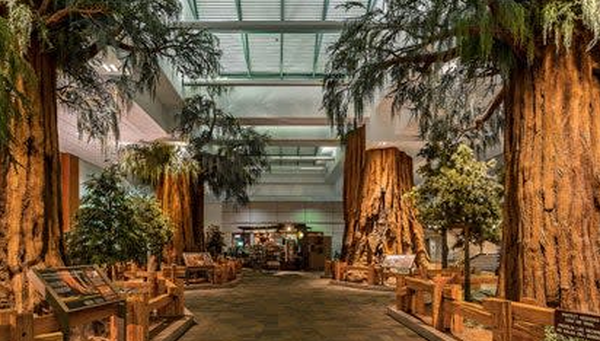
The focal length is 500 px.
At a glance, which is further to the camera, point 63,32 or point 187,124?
point 187,124

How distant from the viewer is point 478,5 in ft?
17.1

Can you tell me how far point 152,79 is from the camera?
248 inches

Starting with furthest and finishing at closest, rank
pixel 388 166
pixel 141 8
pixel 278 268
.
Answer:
pixel 278 268, pixel 388 166, pixel 141 8

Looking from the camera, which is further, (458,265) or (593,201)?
(458,265)

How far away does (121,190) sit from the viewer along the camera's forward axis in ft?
26.8

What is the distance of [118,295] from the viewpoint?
522 centimetres

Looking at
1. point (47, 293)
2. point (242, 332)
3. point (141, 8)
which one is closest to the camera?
point (47, 293)

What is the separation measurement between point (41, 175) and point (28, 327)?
8.40 ft

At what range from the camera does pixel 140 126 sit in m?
13.7

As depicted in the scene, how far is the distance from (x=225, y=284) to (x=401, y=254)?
18.4 ft

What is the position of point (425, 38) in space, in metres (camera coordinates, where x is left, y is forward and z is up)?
(-1.41, 5.78, 1.48)

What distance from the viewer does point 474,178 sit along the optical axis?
9.05 meters

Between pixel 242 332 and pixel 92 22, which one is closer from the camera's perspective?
pixel 92 22

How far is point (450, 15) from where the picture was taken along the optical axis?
17.6 feet

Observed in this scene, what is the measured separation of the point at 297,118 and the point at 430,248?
11.0 metres

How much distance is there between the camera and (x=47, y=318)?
4.13 m

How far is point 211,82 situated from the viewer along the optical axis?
14787 mm

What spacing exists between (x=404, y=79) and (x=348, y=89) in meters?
1.20

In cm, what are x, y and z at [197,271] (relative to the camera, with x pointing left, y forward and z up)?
(324, 1528, -318)

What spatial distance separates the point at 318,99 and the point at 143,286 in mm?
9689

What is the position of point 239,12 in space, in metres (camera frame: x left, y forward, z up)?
(1.45, 11.81, 3.70)

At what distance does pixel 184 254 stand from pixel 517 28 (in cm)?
1197
